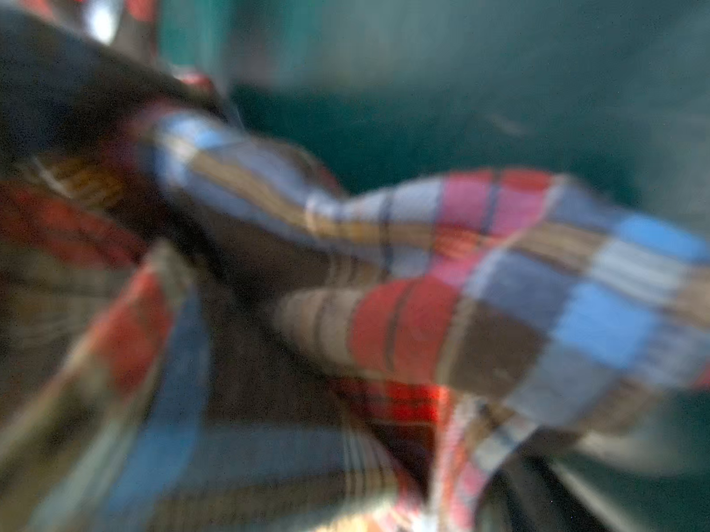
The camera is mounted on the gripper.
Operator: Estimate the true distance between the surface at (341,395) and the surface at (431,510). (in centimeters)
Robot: Approximately 4.1 cm
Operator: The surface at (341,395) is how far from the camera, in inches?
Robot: Approximately 3.5 in
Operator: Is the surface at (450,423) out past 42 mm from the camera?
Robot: Yes
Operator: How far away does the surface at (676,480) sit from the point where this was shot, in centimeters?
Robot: Approximately 6.2 cm
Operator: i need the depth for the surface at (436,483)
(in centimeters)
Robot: Approximately 7.1 cm
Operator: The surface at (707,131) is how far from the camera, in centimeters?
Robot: Approximately 4.2 cm
